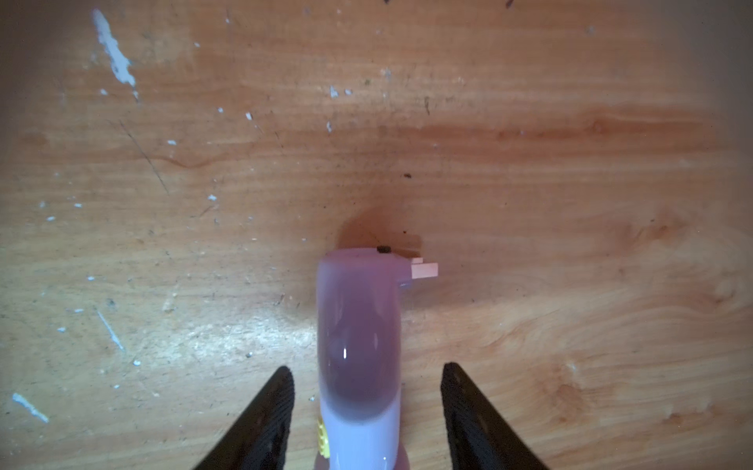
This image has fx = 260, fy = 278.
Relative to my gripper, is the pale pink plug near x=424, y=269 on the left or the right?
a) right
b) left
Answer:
a)
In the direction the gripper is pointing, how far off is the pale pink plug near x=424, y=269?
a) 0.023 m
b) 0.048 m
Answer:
b)
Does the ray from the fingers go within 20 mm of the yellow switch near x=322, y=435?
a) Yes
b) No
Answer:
b)
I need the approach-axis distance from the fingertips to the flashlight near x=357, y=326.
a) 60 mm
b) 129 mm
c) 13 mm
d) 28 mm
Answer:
c)
